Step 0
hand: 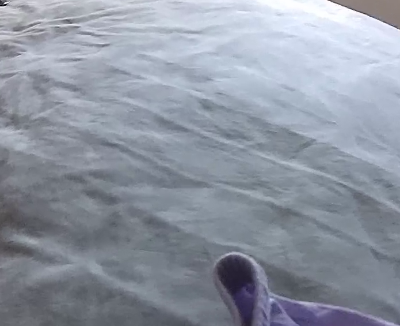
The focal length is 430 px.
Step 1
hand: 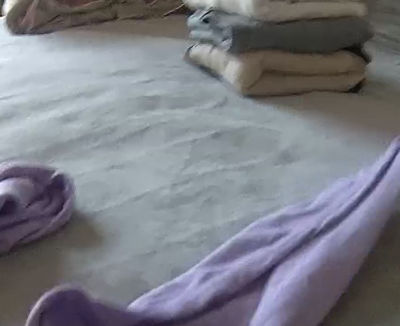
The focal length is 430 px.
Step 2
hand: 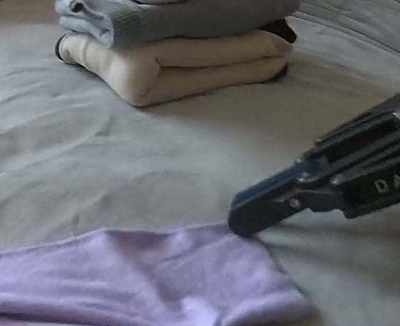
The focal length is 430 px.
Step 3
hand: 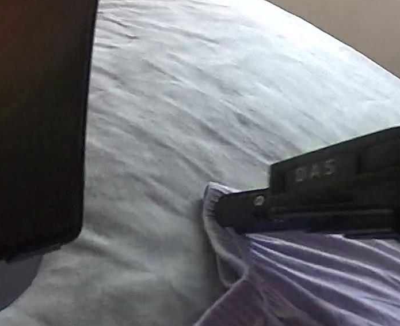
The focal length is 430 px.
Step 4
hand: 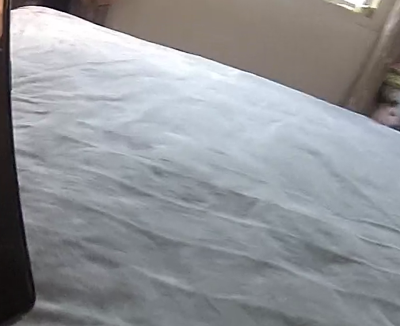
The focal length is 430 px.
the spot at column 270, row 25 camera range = 248.7cm
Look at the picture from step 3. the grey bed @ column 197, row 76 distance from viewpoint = 45.0cm
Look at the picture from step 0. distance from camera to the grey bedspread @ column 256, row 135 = 37.5cm
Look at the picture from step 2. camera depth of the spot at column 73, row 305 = 17.6cm
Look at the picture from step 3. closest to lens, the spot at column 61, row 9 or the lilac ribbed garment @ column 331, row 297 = the spot at column 61, row 9
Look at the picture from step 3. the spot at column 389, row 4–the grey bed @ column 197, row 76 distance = 224.0cm
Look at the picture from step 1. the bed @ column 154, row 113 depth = 43.9cm
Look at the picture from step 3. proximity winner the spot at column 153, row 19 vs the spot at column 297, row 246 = the spot at column 297, row 246
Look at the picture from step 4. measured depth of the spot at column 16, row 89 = 57.0cm
